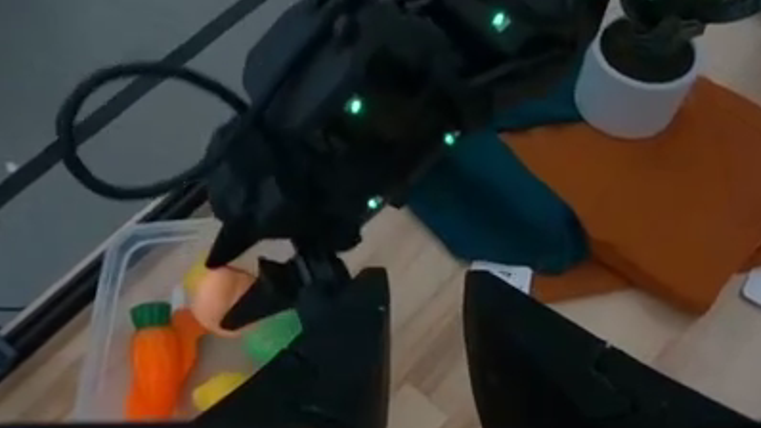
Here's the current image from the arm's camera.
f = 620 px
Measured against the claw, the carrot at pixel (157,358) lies left.
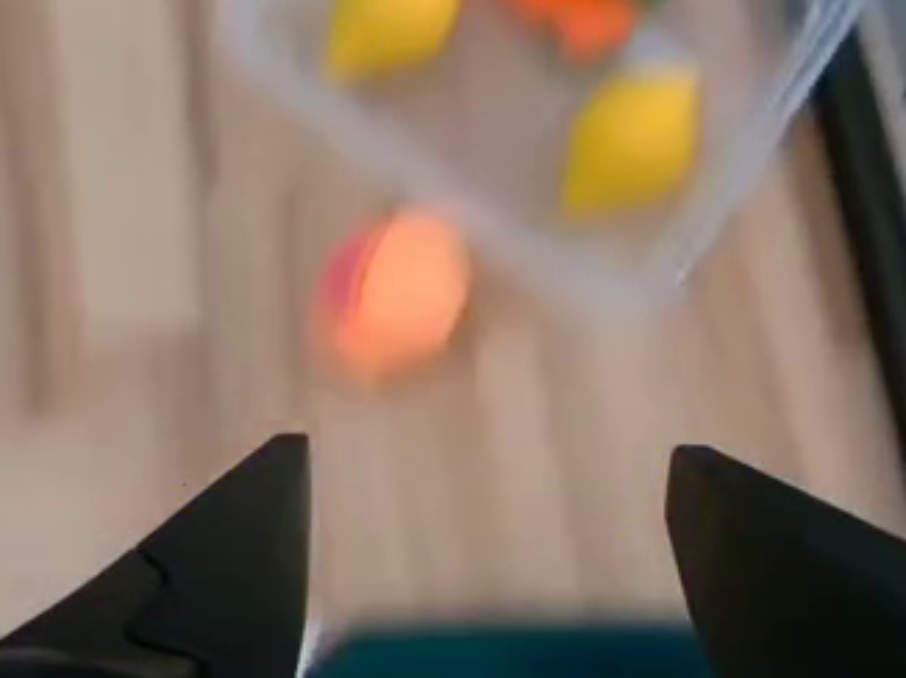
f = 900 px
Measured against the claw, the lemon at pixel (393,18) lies left.
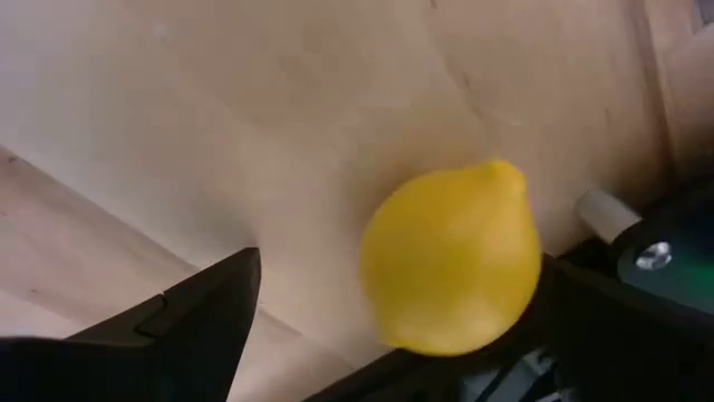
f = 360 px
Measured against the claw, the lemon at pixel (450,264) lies right.
